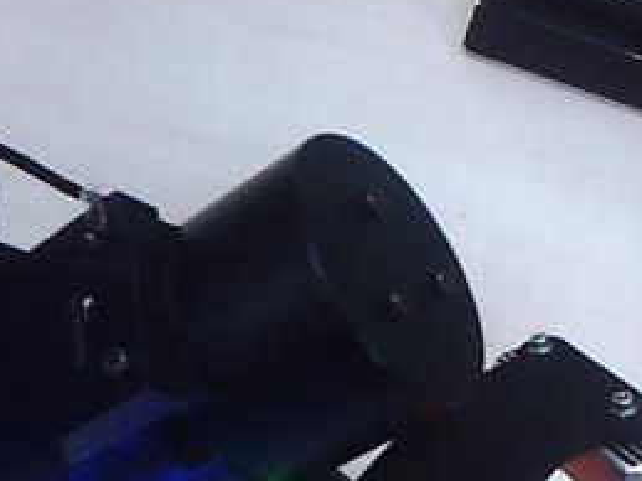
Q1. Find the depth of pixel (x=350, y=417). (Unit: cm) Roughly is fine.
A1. Roughly 21 centimeters from the viewpoint.

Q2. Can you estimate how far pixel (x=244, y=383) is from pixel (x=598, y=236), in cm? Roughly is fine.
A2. About 29 centimeters.

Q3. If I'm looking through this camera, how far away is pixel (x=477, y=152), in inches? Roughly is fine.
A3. The camera is 19 inches from pixel (x=477, y=152).

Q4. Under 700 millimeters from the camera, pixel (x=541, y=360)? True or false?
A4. True

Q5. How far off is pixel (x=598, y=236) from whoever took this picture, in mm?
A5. About 464 millimeters.

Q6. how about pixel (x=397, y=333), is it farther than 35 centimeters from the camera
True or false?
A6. False

